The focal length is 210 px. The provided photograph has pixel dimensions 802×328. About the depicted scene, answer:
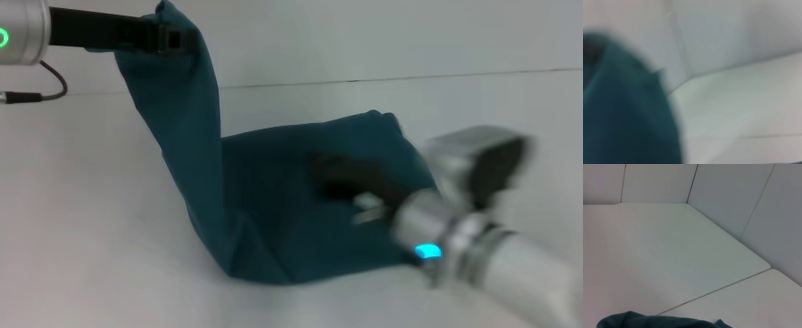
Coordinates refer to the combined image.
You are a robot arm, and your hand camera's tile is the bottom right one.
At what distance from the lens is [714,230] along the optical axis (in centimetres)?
96.0

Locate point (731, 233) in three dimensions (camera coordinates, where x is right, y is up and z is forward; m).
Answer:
(0.182, 0.060, 0.973)

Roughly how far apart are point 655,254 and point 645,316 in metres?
0.251

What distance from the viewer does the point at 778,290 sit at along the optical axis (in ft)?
2.323

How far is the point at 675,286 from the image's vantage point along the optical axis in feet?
1.873

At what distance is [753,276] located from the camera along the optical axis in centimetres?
73.2

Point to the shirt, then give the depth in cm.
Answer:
(661, 321), 44.5 cm

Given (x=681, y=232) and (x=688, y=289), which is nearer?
(x=688, y=289)

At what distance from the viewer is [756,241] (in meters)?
0.890

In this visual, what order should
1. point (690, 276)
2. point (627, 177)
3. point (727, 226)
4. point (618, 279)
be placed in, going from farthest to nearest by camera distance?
point (727, 226)
point (627, 177)
point (690, 276)
point (618, 279)

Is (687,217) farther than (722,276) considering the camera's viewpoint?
Yes

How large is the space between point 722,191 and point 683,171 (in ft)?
0.708

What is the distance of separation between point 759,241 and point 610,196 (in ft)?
2.101

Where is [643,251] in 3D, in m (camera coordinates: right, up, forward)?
(-0.155, -0.017, 0.663)

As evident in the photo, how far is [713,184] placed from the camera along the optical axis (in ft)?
3.277

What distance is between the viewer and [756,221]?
87.5 cm

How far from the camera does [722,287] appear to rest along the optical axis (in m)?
0.632

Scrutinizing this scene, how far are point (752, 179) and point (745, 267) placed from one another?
0.361m
